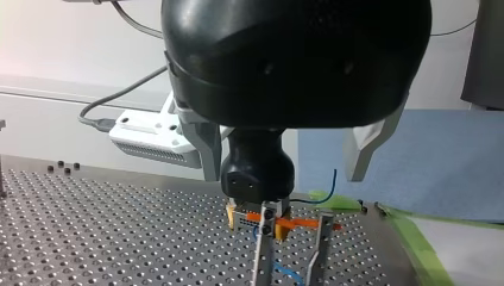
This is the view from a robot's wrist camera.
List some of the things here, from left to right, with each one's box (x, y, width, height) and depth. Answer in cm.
small black screw: [264, 210, 11, 10]; 15.4 cm
green tape: [309, 191, 52, 20]; 60.3 cm
green tape: [380, 205, 124, 25]; 61.3 cm
green tape: [388, 216, 66, 70]; 44.2 cm

